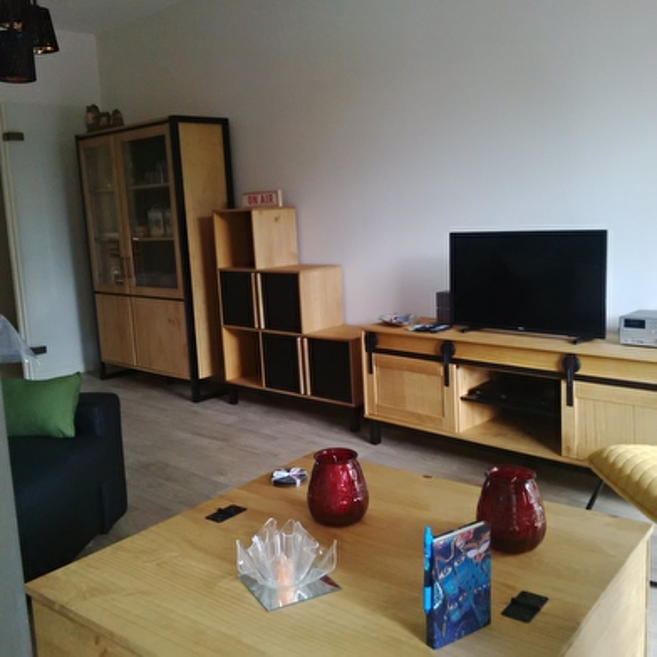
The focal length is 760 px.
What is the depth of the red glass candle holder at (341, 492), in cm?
165.8
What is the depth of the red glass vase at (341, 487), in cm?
165.8
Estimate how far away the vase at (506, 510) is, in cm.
149.3
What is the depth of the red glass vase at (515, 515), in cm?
164.5
